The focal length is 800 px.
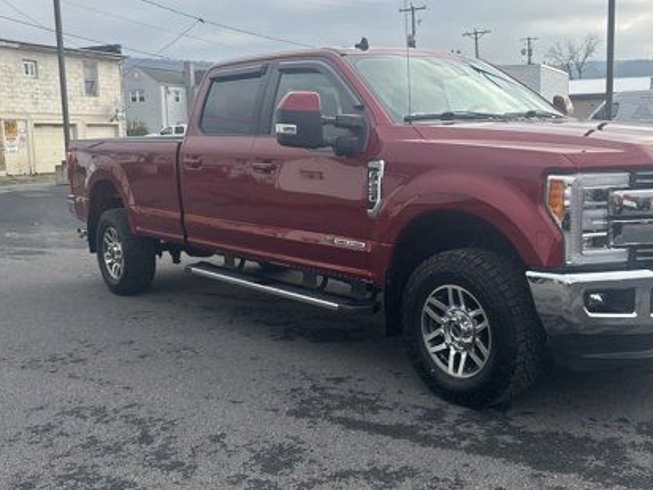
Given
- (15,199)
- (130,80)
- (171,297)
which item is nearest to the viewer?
(171,297)

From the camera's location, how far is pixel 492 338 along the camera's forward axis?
4204 millimetres

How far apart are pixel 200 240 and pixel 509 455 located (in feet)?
11.6

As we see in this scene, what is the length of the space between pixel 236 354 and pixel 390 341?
117cm

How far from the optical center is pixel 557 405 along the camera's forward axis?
4486 millimetres

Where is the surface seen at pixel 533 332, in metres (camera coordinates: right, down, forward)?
(1.09, 0.46, 4.12)

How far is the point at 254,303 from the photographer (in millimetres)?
7491

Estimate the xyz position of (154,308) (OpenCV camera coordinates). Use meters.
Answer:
(-1.58, 0.58, 7.41)

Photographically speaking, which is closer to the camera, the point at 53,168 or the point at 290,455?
the point at 290,455

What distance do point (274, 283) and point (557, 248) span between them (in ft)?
8.36

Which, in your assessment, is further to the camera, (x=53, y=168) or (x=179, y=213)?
(x=53, y=168)

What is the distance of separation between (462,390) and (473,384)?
0.33 feet

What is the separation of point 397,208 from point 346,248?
61 centimetres

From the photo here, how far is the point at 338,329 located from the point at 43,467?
9.60 ft

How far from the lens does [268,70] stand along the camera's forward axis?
6080 mm

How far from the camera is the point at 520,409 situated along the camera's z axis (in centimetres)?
444

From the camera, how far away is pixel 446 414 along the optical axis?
4.44 m

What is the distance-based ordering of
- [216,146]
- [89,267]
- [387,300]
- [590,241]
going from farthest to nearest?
1. [89,267]
2. [216,146]
3. [387,300]
4. [590,241]

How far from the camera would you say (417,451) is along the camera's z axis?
13.0ft

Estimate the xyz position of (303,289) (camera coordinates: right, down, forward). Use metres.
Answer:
(-0.16, 0.32, 5.68)

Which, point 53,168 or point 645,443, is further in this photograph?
point 53,168

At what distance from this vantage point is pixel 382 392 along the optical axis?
16.0 ft

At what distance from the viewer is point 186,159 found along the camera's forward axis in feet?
21.5
